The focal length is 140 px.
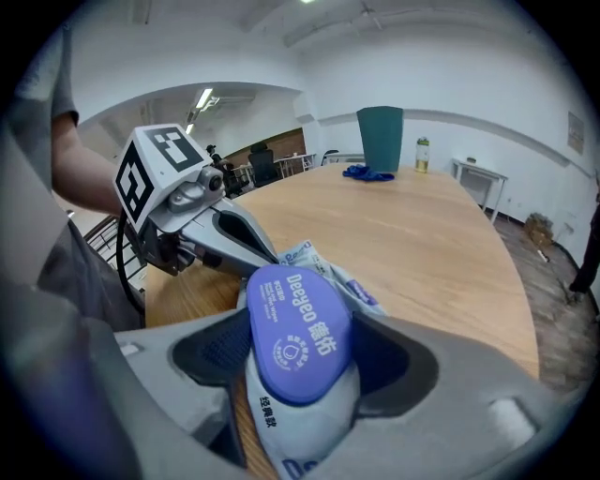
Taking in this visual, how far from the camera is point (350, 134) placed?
228.4 centimetres

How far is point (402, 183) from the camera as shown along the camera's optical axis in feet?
1.32

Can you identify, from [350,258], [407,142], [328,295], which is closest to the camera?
[328,295]

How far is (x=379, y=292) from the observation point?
12.9cm

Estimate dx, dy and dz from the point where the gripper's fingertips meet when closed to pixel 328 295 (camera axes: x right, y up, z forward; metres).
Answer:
(0.027, 0.012, -0.005)

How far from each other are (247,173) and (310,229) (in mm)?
4042

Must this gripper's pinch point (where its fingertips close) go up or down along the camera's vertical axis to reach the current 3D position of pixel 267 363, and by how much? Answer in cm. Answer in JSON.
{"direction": "down", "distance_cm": 2.0}

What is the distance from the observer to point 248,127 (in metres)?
3.51

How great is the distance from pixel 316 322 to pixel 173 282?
0.24 m

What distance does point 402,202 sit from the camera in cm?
28.4

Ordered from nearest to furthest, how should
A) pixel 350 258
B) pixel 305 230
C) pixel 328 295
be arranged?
1. pixel 328 295
2. pixel 350 258
3. pixel 305 230

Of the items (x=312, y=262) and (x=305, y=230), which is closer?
(x=312, y=262)

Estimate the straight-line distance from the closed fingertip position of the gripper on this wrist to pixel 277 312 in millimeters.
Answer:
17

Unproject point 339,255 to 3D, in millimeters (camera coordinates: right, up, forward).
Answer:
(50, -19, 183)

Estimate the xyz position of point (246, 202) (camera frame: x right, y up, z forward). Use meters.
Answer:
(-0.192, 0.132, 0.458)

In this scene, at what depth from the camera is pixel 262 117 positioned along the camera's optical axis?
304.7cm

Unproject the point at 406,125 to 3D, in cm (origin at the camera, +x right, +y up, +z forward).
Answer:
(170.5, 189.9, 159.4)

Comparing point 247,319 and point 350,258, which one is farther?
point 350,258

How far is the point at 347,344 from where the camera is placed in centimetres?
7.8

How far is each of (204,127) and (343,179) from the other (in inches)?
267.03

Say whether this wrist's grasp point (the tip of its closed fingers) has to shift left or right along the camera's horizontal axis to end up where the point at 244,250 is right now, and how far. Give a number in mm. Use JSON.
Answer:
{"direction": "left", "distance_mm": 51}

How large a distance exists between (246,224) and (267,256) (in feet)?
0.15

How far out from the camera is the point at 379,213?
259mm

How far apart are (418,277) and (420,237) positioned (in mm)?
86

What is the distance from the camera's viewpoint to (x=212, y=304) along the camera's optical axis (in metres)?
0.14

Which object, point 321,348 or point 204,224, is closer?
point 321,348

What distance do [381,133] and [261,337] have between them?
72.8 cm
